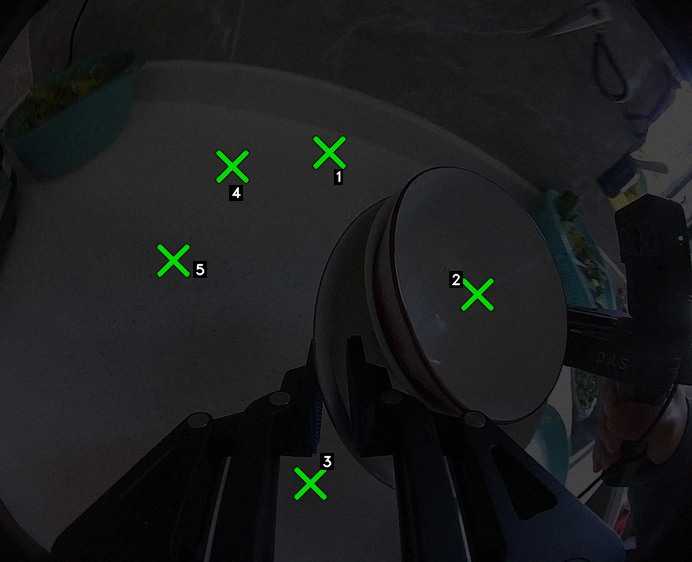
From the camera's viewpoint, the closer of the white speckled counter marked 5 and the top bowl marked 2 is the top bowl.
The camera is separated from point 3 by 0.157 meters.
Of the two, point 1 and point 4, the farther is point 1.
